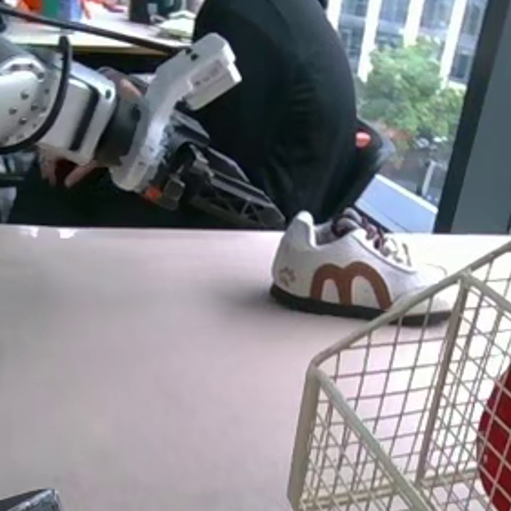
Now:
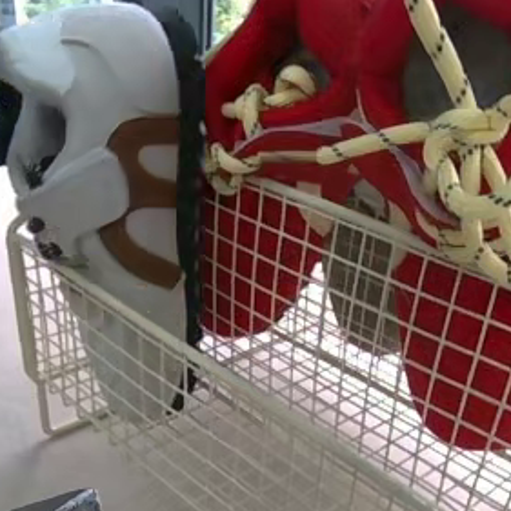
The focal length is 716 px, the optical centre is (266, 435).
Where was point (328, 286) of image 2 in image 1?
out of view
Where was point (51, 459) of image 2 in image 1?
out of view
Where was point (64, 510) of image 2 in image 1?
on the gripper
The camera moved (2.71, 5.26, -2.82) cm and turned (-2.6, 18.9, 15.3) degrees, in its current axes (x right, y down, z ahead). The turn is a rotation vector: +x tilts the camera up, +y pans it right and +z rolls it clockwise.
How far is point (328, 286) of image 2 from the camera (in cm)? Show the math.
Match in image 1: out of view, so can't triangulate
Estimated depth ~ 30.5 cm
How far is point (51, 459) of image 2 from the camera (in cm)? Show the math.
Match in image 1: out of view, so can't triangulate
Estimated depth ~ 35.5 cm
